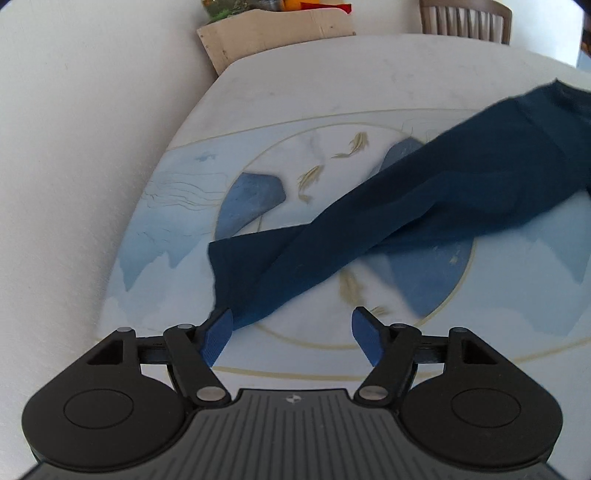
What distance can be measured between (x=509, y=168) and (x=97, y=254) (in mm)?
492

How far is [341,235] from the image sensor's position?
0.214m

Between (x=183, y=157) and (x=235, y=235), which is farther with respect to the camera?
(x=183, y=157)

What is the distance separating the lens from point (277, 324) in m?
0.202

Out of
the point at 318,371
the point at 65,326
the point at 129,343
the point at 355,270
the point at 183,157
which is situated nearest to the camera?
the point at 129,343

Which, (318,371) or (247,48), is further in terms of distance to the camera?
(247,48)

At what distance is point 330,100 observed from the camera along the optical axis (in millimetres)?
323

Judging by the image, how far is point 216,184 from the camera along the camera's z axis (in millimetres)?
296

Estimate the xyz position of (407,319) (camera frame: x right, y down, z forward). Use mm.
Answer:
(80, 50, 178)

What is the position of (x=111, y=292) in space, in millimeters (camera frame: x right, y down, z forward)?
(-205, 51, 264)

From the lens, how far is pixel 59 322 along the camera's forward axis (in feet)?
0.785

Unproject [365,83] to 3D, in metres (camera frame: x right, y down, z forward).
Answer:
(0.100, -0.227, 0.328)

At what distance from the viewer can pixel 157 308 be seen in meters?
0.237

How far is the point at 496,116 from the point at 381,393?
340 millimetres

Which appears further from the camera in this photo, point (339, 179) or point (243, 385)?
point (339, 179)

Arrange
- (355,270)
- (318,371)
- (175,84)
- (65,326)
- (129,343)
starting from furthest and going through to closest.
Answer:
(175,84), (65,326), (355,270), (318,371), (129,343)

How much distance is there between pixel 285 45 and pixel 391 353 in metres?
0.603

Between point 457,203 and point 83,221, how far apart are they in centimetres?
41.7

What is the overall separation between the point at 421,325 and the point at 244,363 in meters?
0.130

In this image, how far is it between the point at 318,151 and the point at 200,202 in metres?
0.138

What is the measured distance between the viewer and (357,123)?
28.8 centimetres

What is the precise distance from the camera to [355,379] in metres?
0.169

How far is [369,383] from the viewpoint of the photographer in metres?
0.066
